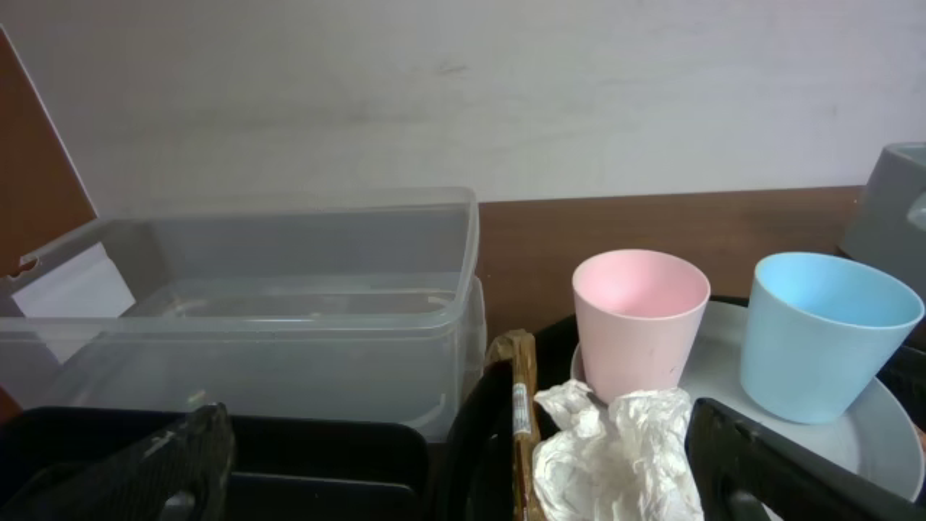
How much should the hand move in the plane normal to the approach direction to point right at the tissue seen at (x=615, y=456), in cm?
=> right by 7.2cm / down by 10.9cm
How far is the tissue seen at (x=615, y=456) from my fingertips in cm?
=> roughly 15.8cm
